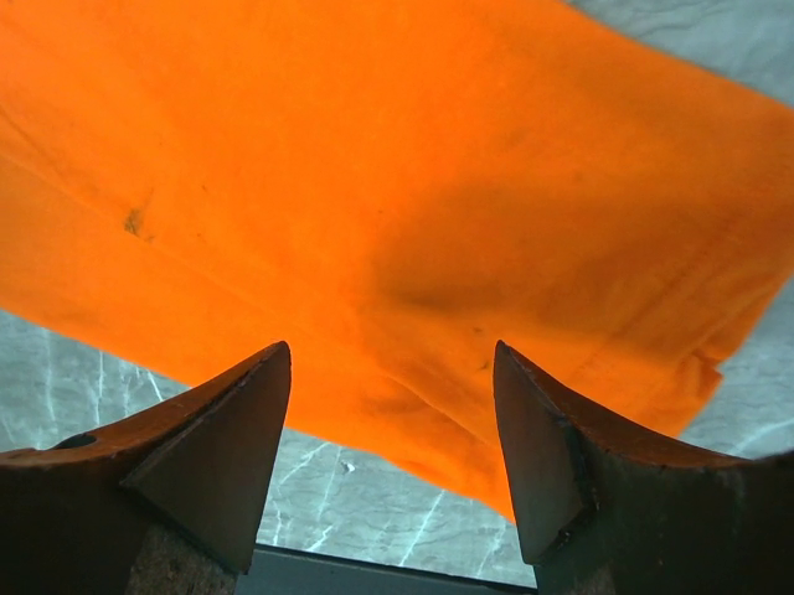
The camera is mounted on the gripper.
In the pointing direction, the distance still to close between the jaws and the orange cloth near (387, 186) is 48 mm.
